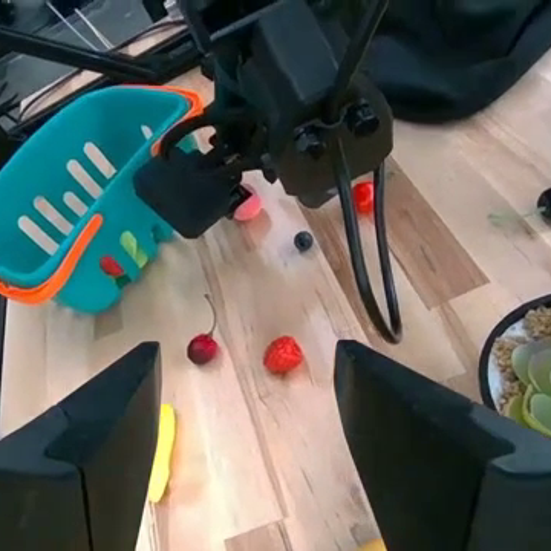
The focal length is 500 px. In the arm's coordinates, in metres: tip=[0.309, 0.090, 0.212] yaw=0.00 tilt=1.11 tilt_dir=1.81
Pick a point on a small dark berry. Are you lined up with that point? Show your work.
Small dark berry: pixel (305, 238)
Going straight down, the gripper lands: below the image
Gap right in the image ≈ -0.021 m
Gap up in the image ≈ 0.226 m
Image right, in the arm's axes = (cos(yaw), sin(yaw)) = (cos(0.00), sin(0.00)) = (1.000, 0.000)
Image up, in the arm's axes = (-sin(yaw), cos(yaw)) = (0.000, 1.000)
Move = gap right · image right + gap up · image up = -0.021 · (1.000, 0.000) + 0.226 · (0.000, 1.000) = (-0.021, 0.226) m
New position = tip + move = (0.309, 0.090) + (-0.021, 0.226) = (0.288, 0.316) m
Length of the move = √((-0.021)² + 0.226²) = 0.227 m
Lined up (within 0.02 m)? 0.227 ≥ 0.02, so no
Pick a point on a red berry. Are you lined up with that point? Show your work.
Red berry: pixel (283, 354)
Going straight down, the gripper lands: below the image
Gap right in the image ≈ -0.048 m
Gap up in the image ≈ 0.122 m
Image right, in the arm's axes = (cos(yaw), sin(yaw)) = (cos(0.00), sin(0.00)) = (1.000, 0.000)
Image up, in the arm's axes = (-sin(yaw), cos(yaw)) = (0.000, 1.000)
Move = gap right · image right + gap up · image up = -0.048 · (1.000, 0.000) + 0.122 · (0.000, 1.000) = (-0.048, 0.122) m
New position = tip + move = (0.309, 0.090) + (-0.048, 0.122) = (0.261, 0.212) m
Length of the move = √((-0.048)² + 0.122²) = 0.131 m
Lined up (within 0.02 m)? 0.131 ≥ 0.02, so no
